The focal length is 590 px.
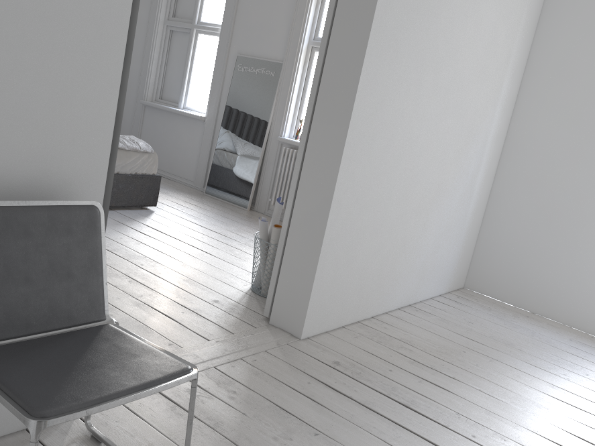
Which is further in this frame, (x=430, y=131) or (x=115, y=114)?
(x=430, y=131)

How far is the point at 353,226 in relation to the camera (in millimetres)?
3226

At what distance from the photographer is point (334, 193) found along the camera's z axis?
2.98 m

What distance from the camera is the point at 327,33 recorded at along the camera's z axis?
2.98 metres

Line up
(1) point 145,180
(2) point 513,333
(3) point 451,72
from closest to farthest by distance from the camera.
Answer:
(3) point 451,72 < (2) point 513,333 < (1) point 145,180

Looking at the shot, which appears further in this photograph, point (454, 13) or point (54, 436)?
point (454, 13)

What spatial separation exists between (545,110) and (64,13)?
3.85 metres

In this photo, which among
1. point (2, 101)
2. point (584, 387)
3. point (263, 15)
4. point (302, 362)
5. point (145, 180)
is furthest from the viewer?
point (263, 15)

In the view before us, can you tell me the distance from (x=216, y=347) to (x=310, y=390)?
513 mm

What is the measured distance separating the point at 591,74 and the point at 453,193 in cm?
136

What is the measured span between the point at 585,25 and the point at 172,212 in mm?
3661

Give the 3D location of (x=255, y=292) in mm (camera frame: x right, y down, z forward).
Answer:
(-259, 435, 3706)

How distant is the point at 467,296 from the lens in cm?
472

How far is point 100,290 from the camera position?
1784 mm

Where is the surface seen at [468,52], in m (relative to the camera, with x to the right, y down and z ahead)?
(1.07, -1.07, 3.74)

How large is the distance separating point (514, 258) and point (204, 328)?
2777 mm

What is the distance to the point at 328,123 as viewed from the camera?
2985mm

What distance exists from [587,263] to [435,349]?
172 cm

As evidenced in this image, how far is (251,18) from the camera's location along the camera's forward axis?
20.5ft

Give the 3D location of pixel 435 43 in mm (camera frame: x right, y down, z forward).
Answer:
(774, -1012, 3356)

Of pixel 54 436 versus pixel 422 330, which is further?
pixel 422 330

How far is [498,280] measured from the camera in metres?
4.79

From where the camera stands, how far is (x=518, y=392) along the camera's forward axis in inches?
121
